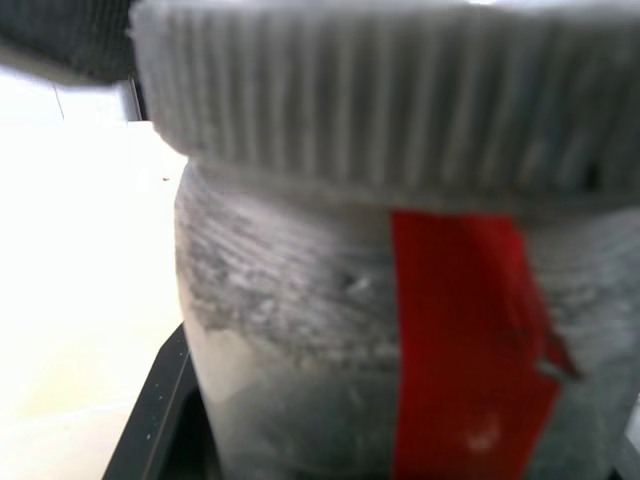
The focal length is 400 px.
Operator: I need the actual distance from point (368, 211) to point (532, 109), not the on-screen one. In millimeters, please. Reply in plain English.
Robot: Around 22 mm.
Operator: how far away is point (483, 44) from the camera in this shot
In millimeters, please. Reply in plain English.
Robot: About 44 mm from the camera.
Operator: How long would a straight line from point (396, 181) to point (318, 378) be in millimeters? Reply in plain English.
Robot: Around 27 mm.
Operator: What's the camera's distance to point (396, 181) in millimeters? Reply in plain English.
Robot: I'd say 49 mm.
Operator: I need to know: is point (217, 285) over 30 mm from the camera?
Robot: yes
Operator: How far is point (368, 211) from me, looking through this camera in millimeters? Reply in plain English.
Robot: About 50 mm from the camera.
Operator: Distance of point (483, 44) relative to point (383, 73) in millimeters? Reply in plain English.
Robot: About 11 mm.
